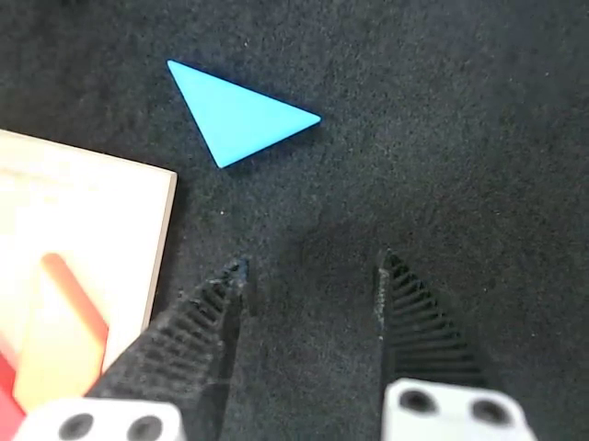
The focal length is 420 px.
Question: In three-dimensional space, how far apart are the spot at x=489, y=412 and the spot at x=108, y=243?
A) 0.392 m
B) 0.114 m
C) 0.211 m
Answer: B)

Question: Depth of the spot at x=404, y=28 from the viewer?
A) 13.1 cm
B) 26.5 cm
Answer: A)

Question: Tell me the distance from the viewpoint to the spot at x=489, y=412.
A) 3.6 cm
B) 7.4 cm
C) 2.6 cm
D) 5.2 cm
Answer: B)

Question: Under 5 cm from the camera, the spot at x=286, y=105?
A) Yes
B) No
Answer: B)

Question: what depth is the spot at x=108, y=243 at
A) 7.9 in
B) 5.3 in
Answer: B)

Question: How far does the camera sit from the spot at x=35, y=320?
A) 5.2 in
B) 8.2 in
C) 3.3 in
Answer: A)

